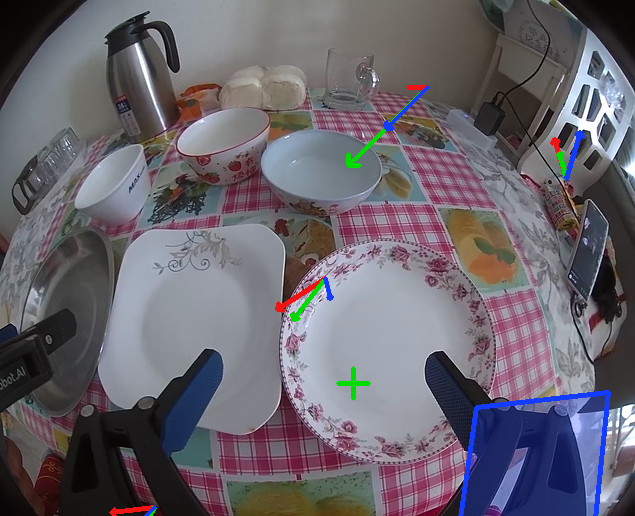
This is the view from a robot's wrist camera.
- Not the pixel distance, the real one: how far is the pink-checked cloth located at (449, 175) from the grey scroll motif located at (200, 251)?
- Estimated: 336mm.
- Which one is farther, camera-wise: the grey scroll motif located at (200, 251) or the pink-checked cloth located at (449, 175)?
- The pink-checked cloth is deeper.
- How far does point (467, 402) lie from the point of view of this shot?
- The depth is 65mm.
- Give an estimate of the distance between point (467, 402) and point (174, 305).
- Close to 222mm.
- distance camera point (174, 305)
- Roughly 190mm.
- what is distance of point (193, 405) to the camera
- Roughly 74mm.
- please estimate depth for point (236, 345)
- It's 181mm away.
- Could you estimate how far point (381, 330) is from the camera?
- The depth is 194mm.
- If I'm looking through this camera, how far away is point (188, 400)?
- Approximately 71mm.
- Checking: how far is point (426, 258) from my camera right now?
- 204mm, roughly.
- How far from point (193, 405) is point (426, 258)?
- About 204mm apart.
